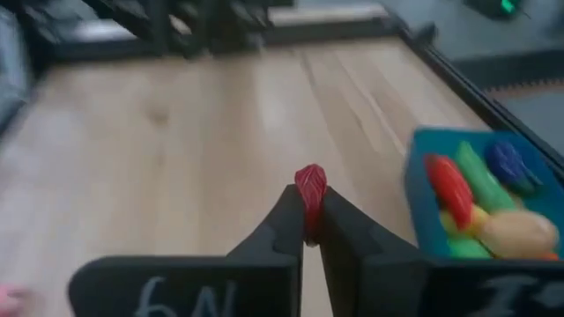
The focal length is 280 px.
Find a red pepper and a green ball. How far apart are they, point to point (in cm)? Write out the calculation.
Red pepper: at (449, 184), depth ≈ 27.8 cm
Green ball: at (467, 247), depth ≈ 24.9 cm
Gap across the image ≈ 5.3 cm
Depth gap = 27.8 − 24.9 = 2.9 cm
Total distance = √(gap across the image² + depth gap²) = √(5.3² + 2.9²) = 6.0 cm
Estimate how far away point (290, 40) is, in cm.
60.1
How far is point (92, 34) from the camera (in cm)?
59.3
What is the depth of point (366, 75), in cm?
52.7
